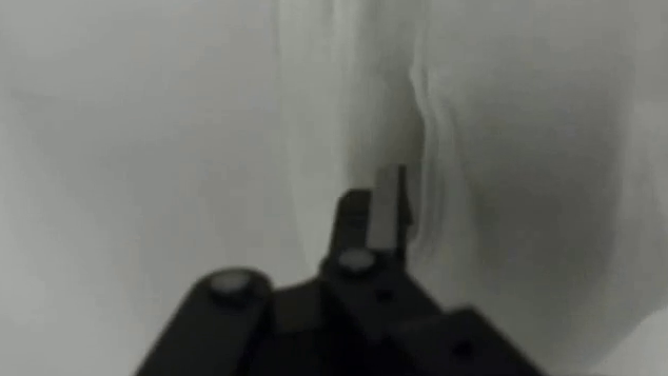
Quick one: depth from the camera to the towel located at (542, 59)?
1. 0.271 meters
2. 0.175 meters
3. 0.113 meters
2. 0.175 meters

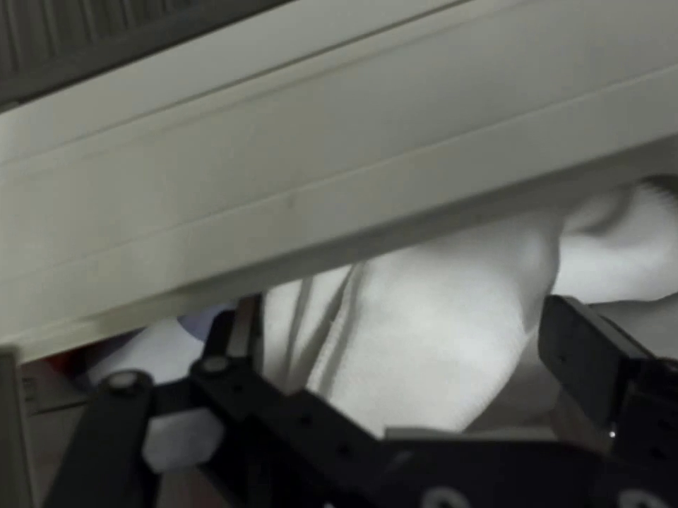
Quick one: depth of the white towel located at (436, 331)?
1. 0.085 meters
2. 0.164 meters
2. 0.164 meters

